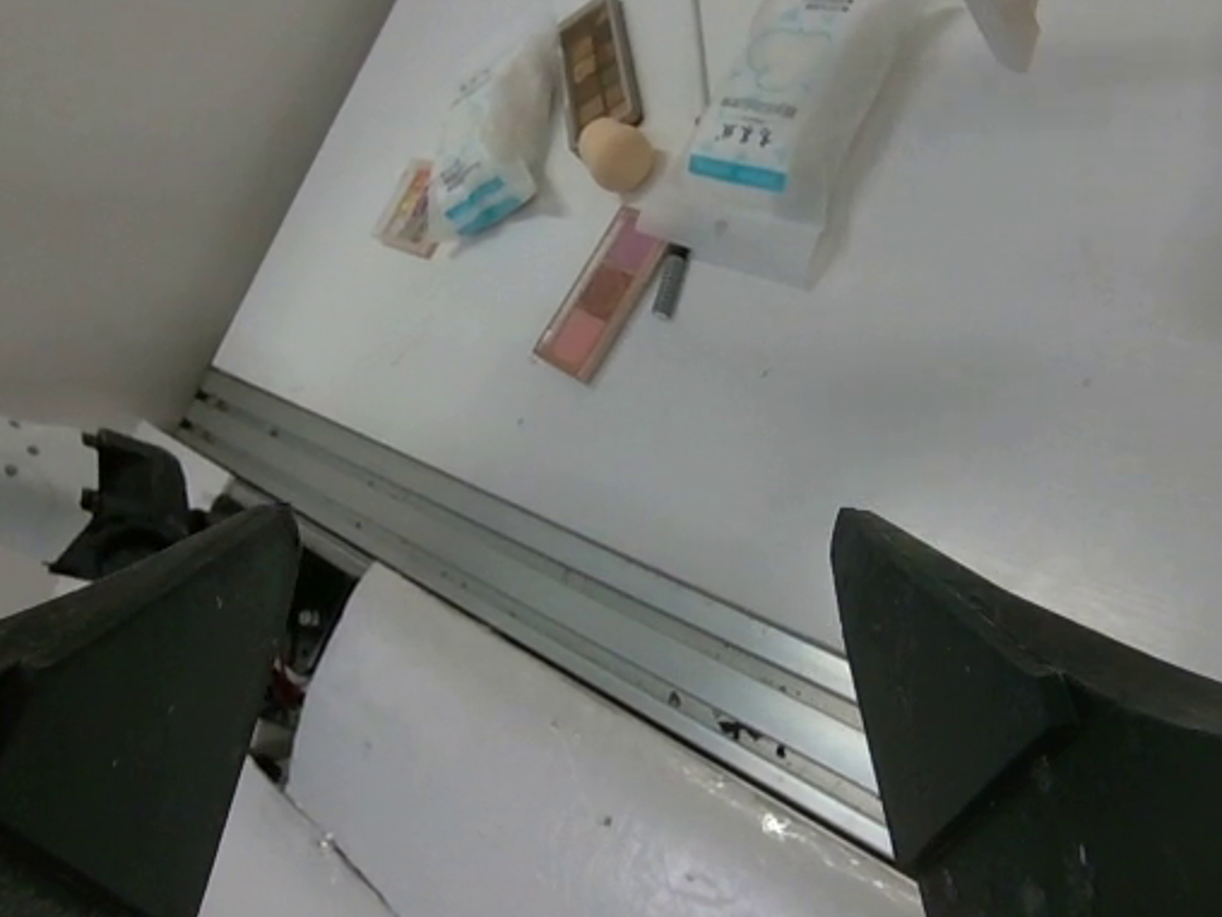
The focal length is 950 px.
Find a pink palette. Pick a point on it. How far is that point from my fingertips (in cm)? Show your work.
Where the fingertips would meet: pixel (558, 531), depth ≈ 14.9 cm
Pink palette: pixel (600, 306), depth ≈ 54.9 cm
Ahead = object depth - fingertip depth = 54.9 - 14.9 = 40.0 cm
Right of the fingertips ≈ 0.8 cm
Down from the fingertips ≈ -7.9 cm
Total distance = sqrt(ahead^2 + right^2 + down^2) = sqrt(40.0^2 + 0.8^2 + (-7.9)^2) = 40.8 cm
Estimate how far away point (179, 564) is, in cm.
11.4
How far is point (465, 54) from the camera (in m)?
0.764
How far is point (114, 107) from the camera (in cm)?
78.6
